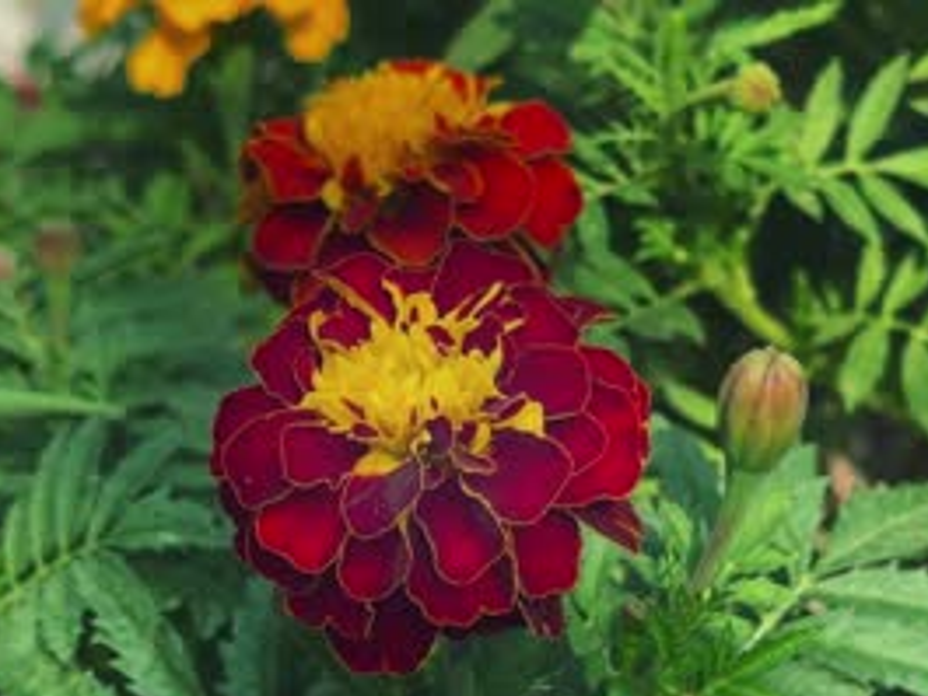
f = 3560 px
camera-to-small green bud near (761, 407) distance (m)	0.383
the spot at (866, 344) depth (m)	0.503
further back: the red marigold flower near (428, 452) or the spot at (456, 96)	spot at (456, 96)
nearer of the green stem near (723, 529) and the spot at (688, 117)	green stem near (723, 529)
